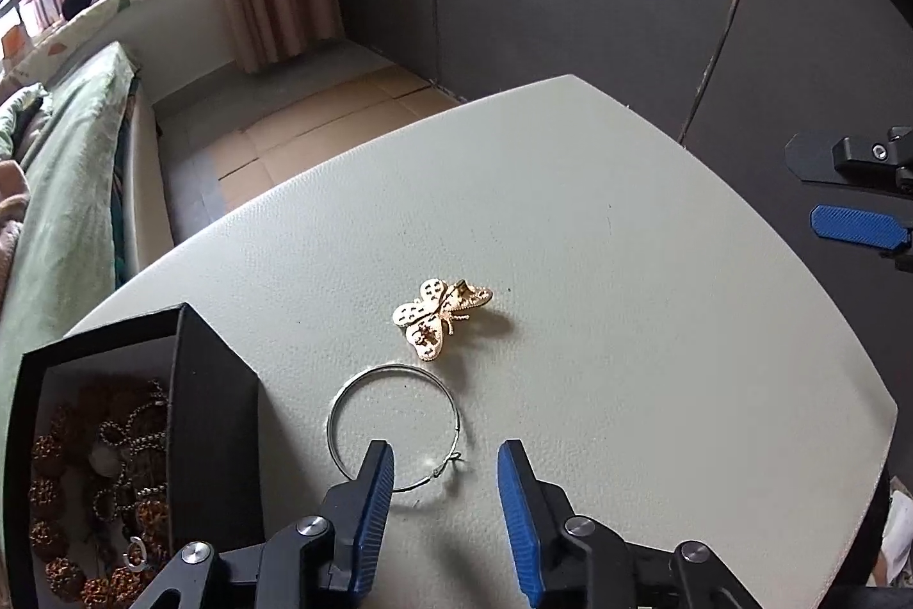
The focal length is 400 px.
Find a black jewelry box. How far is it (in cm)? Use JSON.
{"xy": [214, 495], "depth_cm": 9.9}
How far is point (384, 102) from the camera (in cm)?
96.7
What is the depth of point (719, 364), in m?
0.152
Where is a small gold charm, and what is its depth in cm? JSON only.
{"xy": [441, 304], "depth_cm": 16.1}
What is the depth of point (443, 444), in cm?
14.3
